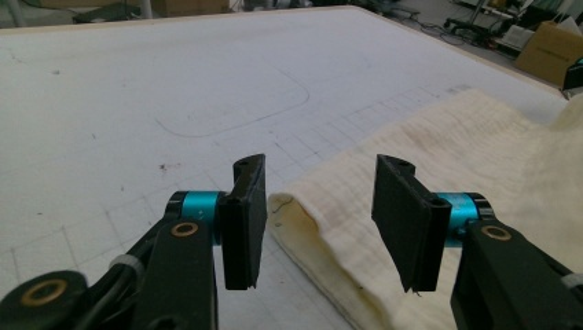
The spot at pixel (424, 160) is at a depth of 240 millimetres.
The z-distance from the camera to the spot at pixel (392, 217) is 88 millimetres.
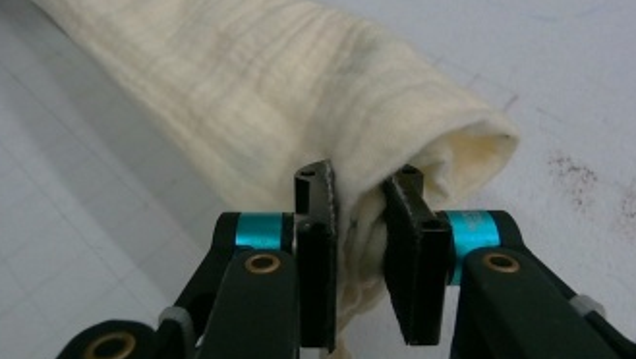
The spot at pixel (35, 49) is at a depth of 217 millimetres.
The z-distance from the camera to the spot at pixel (598, 228) is 146 millimetres.
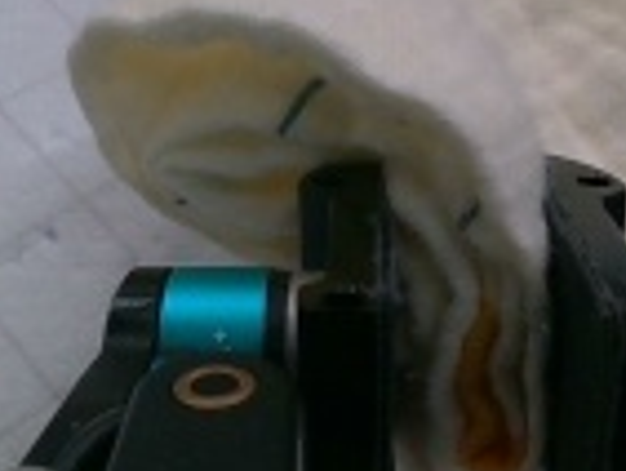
The spot at pixel (481, 344) is at a depth of 91 millimetres.
The z-distance from the camera to the spot at pixel (530, 171) is 92 millimetres.
